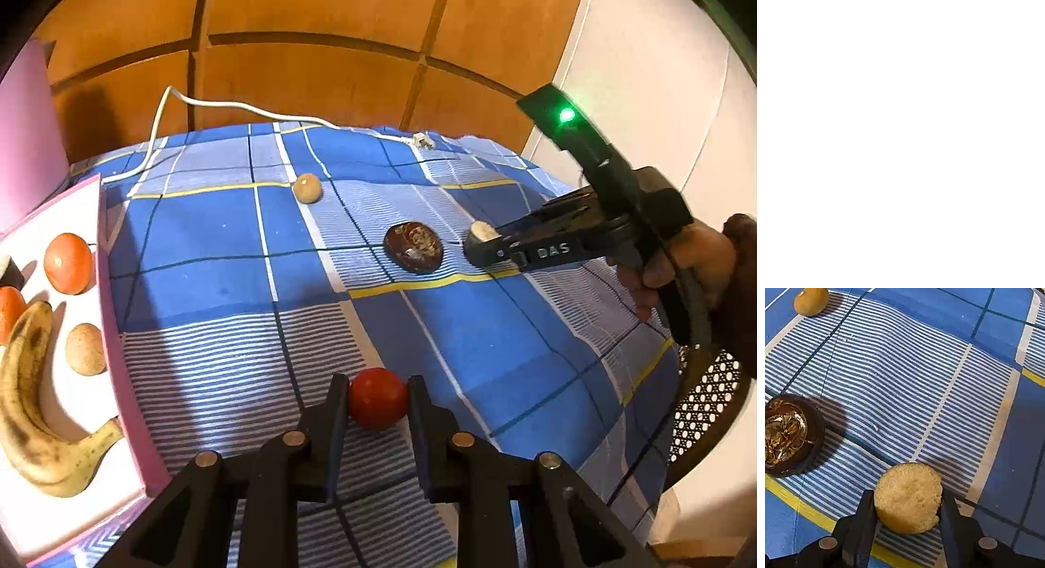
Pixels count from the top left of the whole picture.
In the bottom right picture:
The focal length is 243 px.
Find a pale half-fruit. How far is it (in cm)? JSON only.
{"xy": [907, 496], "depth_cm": 10.4}
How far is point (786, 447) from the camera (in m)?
0.110
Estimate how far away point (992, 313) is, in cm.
18.5
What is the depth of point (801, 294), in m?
0.152
